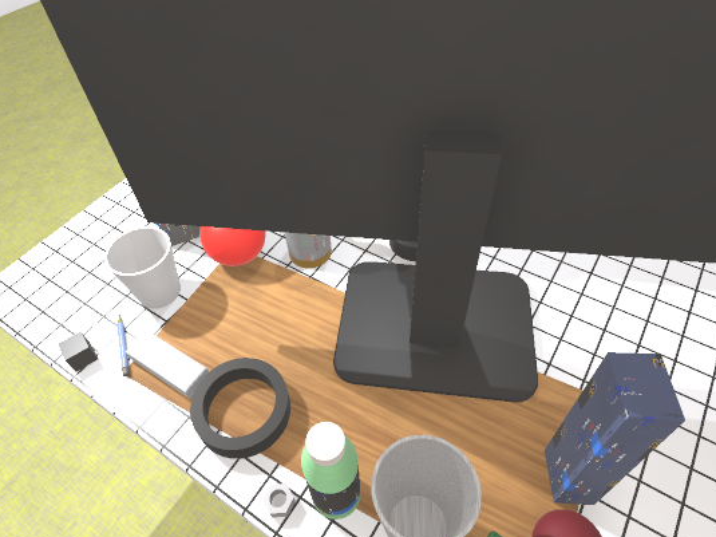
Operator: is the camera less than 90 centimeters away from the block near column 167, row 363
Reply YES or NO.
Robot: YES
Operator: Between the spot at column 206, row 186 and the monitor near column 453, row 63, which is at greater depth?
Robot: the spot at column 206, row 186
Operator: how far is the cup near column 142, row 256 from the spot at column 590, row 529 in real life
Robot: about 55.5 centimeters
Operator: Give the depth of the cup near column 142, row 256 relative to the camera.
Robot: about 64.9 centimeters
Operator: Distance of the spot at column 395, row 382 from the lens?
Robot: about 56.5 centimeters
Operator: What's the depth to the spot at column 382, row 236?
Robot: about 50.3 centimeters
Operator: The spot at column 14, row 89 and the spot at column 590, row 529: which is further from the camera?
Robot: the spot at column 14, row 89
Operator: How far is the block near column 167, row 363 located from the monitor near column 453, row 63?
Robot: about 43.0 centimeters
